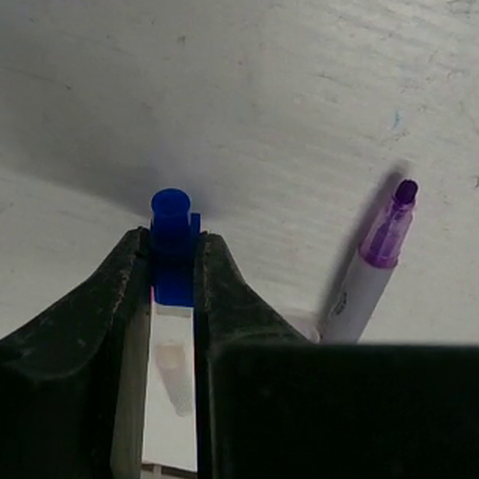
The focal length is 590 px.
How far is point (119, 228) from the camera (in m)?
0.163
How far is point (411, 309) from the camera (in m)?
0.178
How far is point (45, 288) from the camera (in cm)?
18.3
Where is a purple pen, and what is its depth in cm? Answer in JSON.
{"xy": [378, 253], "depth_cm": 15.1}
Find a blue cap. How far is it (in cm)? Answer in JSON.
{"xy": [173, 231], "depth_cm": 13.9}
